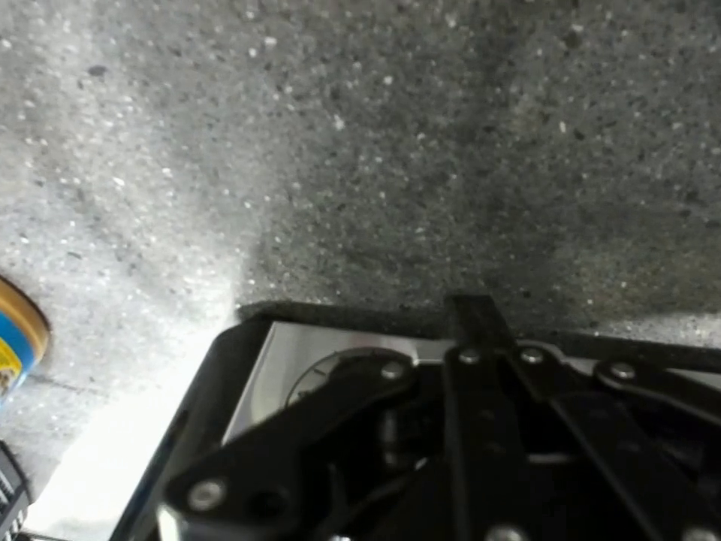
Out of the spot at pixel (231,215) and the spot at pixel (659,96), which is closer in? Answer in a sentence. In this photo, of the spot at pixel (231,215) and the spot at pixel (659,96), the one closer to the camera is the spot at pixel (659,96).
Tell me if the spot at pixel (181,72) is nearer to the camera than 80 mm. nope
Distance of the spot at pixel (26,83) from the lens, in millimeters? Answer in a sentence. The distance from the camera to the spot at pixel (26,83) is 164 mm.
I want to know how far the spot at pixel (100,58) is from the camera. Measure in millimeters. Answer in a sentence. The spot at pixel (100,58) is at a depth of 153 mm.
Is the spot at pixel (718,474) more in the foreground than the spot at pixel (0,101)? yep
